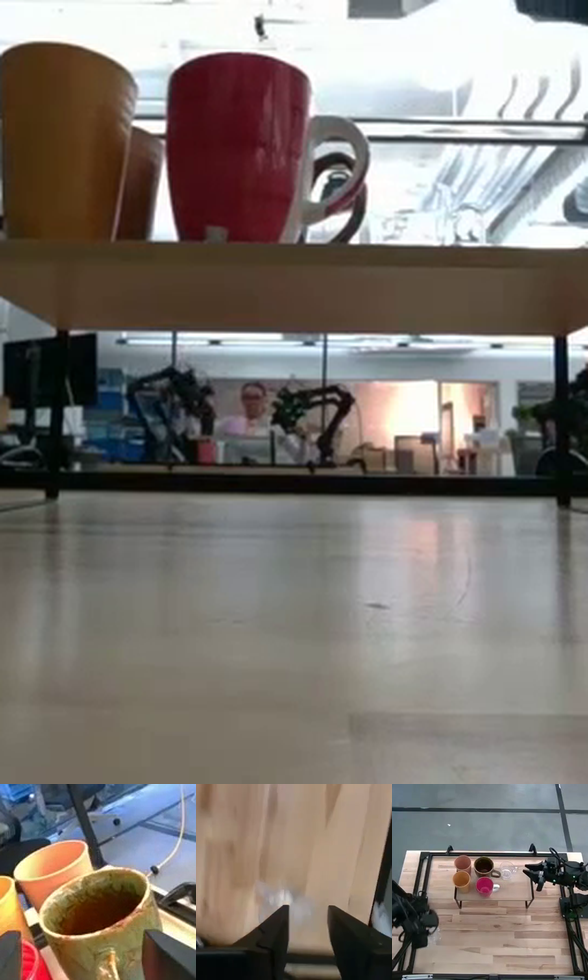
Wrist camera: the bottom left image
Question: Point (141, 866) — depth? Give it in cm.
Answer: 286.1 centimeters

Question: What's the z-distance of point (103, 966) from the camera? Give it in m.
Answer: 0.273 meters

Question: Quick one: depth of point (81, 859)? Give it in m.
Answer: 0.386 meters

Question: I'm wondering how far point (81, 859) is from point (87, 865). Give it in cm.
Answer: 1.0 centimeters

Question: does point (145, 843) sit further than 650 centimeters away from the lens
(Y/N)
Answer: N

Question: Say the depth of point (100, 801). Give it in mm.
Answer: 4220 millimeters

